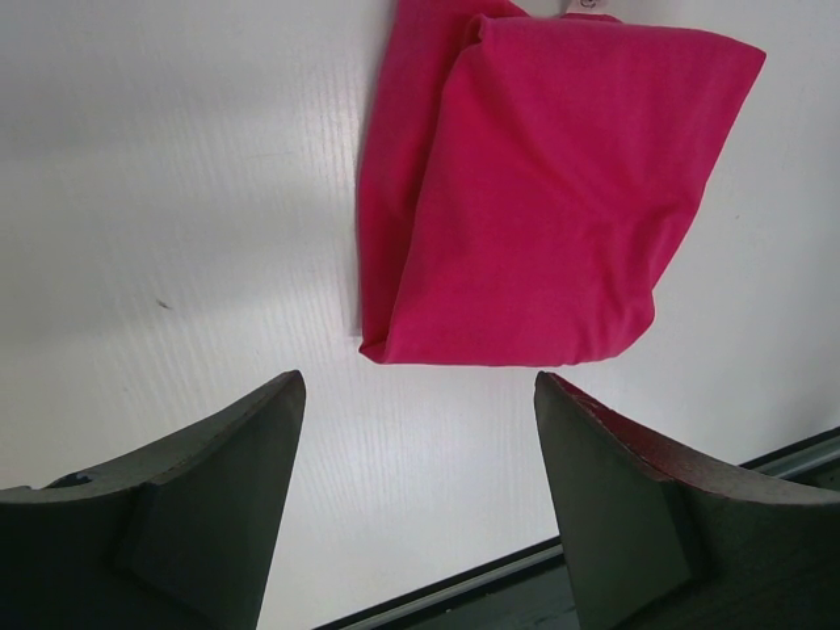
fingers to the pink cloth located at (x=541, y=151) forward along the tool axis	129 mm
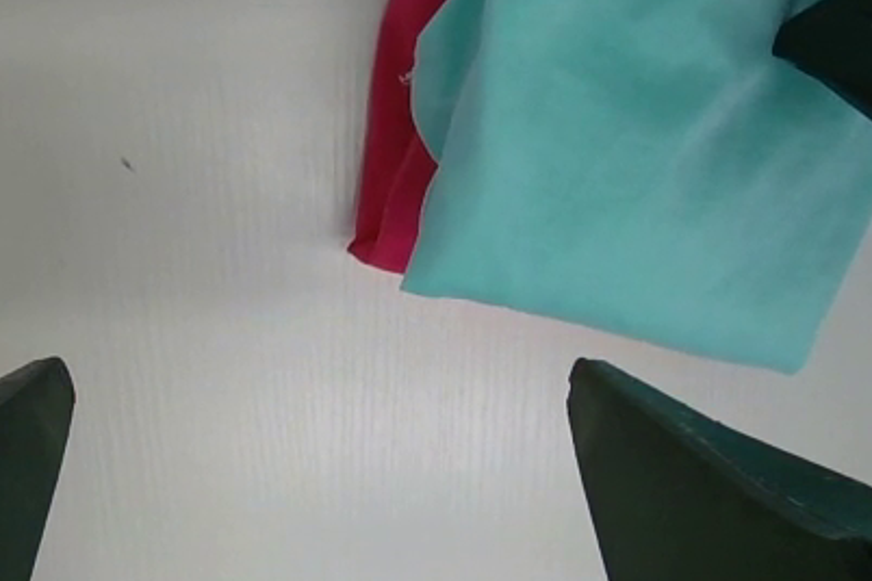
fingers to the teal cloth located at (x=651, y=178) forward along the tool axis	130 mm
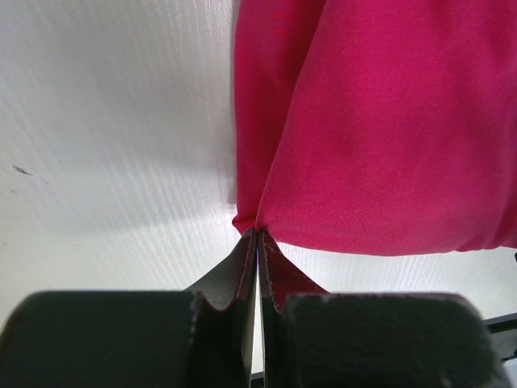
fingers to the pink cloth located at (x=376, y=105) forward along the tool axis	16 mm
